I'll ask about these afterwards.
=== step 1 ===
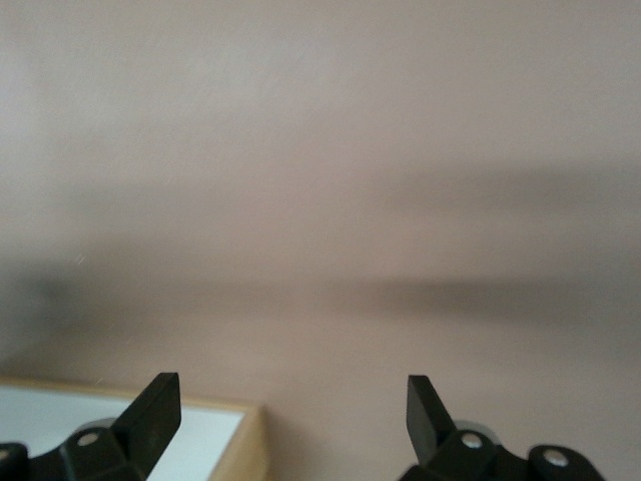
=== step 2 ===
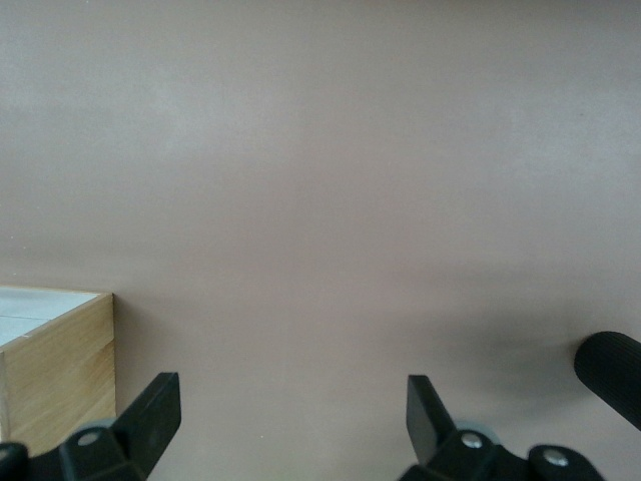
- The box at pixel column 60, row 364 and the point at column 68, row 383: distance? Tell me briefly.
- Around 3.7 centimetres, point to point.
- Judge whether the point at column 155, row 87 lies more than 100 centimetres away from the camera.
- nope
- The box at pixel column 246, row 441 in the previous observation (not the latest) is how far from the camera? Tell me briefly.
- Depth: 33.0 centimetres.
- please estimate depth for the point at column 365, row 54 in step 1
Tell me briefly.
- Maybe 25.6 centimetres.
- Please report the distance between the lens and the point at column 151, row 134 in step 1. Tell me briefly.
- 30.3 centimetres or so.
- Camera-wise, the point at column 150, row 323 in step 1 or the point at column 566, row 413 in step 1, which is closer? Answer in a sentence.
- The point at column 566, row 413 in step 1 is in front.
